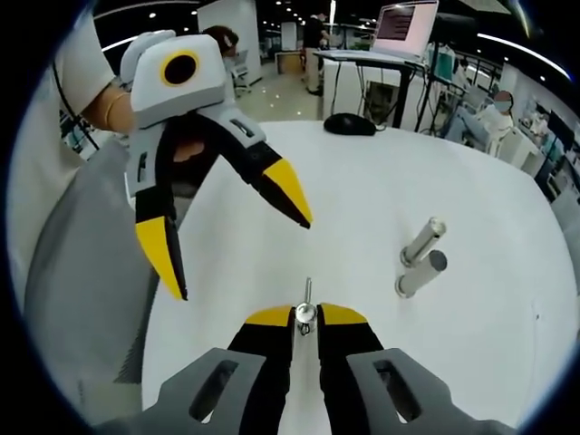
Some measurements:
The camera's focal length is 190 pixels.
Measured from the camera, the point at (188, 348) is 0.135m away.
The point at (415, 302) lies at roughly 0.159m from the camera.
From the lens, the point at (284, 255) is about 0.201m away.
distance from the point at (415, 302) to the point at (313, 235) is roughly 0.136m
